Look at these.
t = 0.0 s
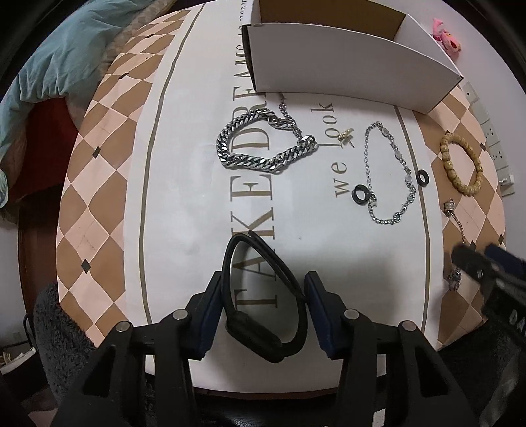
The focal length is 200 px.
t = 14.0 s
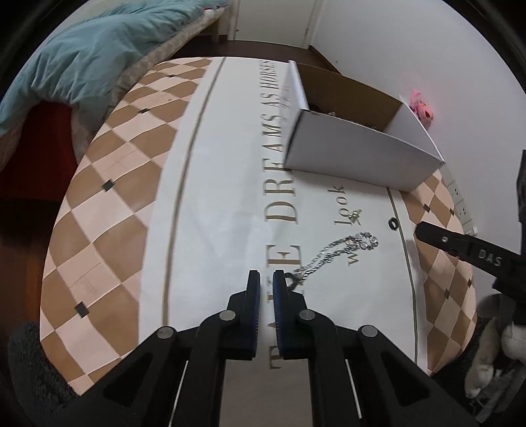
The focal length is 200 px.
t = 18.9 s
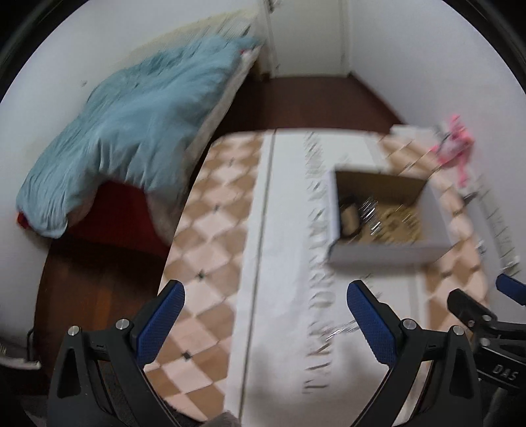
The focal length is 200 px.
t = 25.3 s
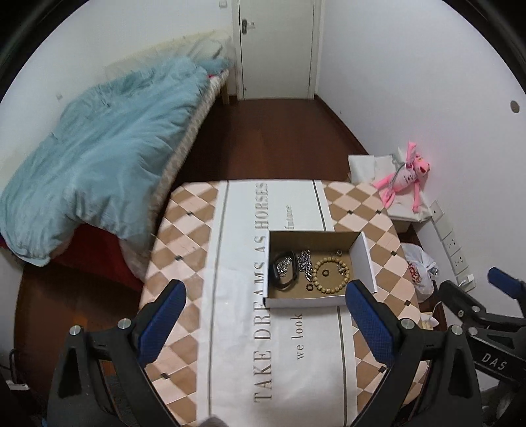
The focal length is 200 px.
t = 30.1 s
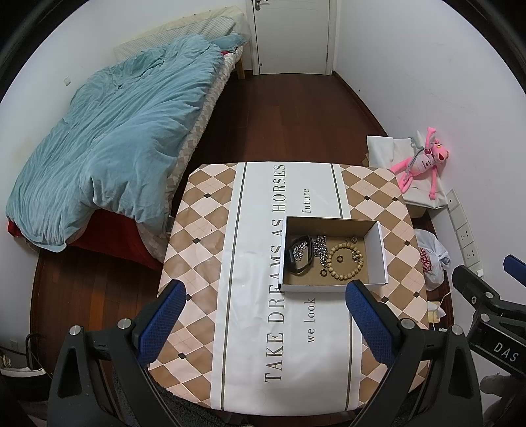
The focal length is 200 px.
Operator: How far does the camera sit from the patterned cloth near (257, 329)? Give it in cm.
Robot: 31.9
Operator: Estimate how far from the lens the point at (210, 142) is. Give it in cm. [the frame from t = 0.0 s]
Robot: 14.0
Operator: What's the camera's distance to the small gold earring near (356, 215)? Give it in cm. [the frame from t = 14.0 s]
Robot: 18.2
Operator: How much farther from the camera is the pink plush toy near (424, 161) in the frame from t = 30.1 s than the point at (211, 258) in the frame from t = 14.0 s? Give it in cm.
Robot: 53.1
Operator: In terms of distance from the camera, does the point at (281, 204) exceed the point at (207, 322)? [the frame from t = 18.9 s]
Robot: Yes
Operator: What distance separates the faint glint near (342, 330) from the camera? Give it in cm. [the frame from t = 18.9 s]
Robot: 21.0
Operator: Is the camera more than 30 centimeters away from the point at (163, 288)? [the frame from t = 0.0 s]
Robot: No
